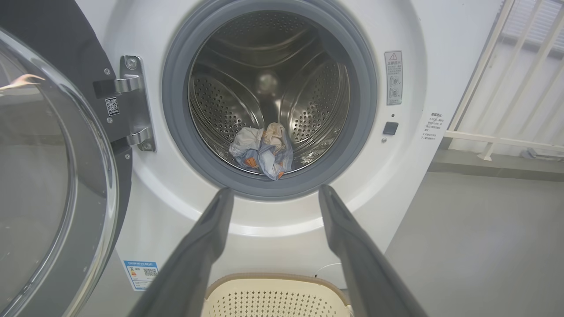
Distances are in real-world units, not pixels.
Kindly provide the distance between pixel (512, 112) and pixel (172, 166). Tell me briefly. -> That's roughly 1.831 meters.
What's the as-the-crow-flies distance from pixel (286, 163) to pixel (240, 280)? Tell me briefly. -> It's about 0.264 meters.
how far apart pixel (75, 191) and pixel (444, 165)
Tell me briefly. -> The distance is about 1.642 meters.
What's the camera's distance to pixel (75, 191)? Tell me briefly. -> The depth is 0.206 meters.
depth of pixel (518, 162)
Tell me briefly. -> 1.309 meters.
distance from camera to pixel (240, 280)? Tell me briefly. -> Roughly 0.430 meters from the viewpoint.
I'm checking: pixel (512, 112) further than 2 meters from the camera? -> no
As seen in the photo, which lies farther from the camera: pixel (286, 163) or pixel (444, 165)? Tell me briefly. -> It's pixel (444, 165).
